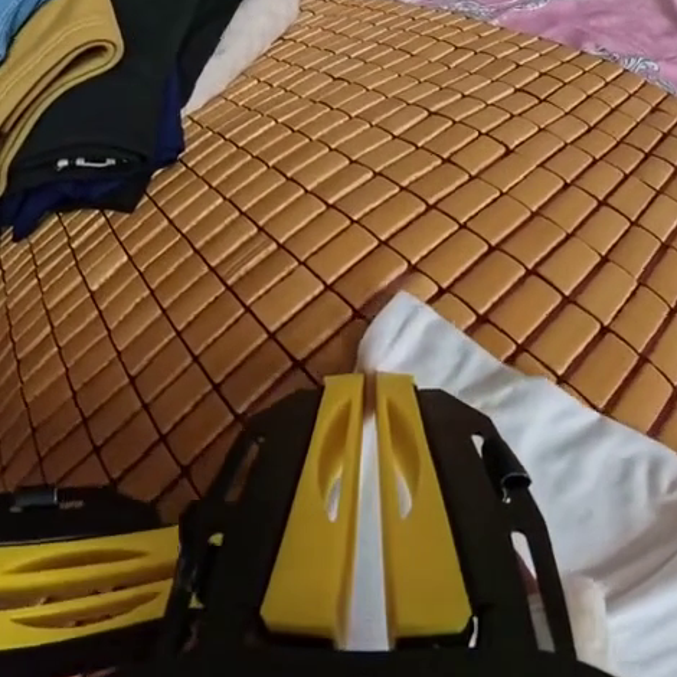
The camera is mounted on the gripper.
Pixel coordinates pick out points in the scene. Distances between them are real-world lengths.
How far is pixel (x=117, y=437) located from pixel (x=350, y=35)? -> 48.6 centimetres
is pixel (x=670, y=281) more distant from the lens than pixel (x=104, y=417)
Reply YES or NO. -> NO
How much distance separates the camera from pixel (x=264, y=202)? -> 28.5 centimetres
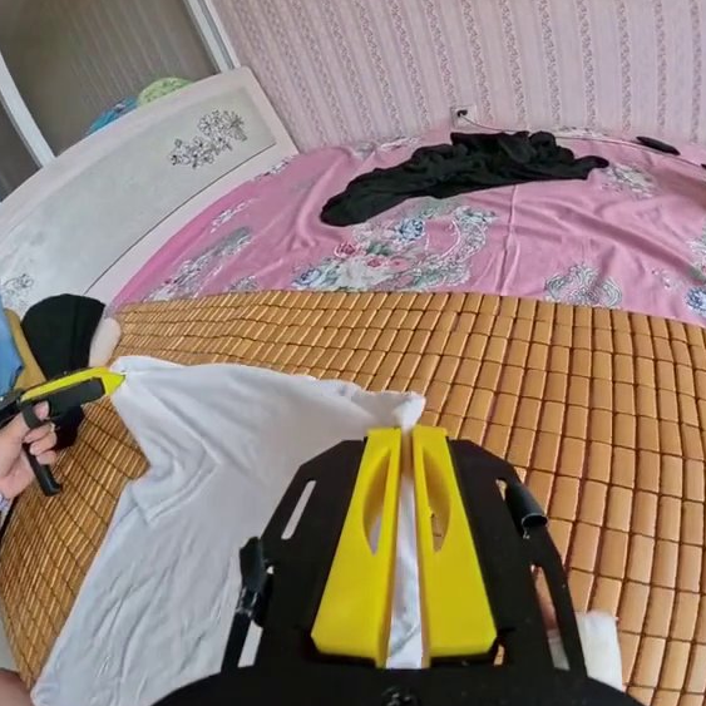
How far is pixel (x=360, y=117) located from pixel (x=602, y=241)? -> 137.7 centimetres
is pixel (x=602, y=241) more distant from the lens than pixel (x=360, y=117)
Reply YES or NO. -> NO
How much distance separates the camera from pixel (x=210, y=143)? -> 135.7 centimetres
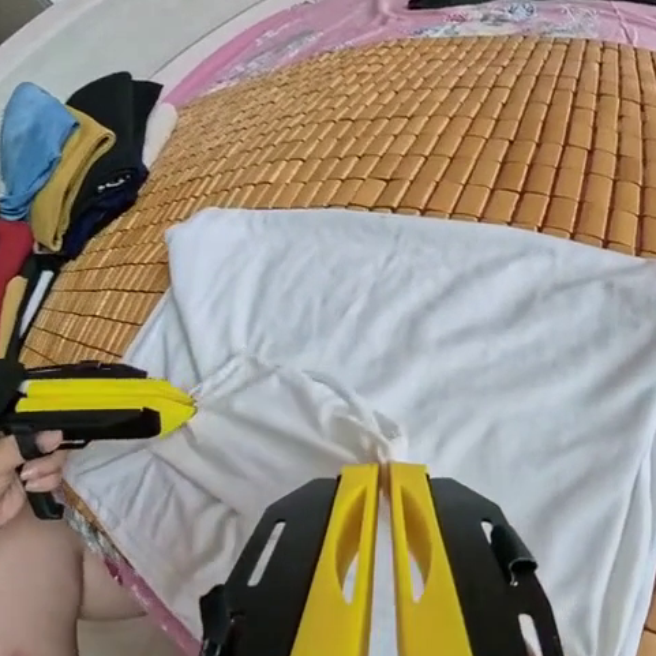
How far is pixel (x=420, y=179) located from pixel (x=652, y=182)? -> 21.5 centimetres
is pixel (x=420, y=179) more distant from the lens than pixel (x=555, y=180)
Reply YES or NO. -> YES
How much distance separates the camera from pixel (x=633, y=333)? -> 20.2 centimetres
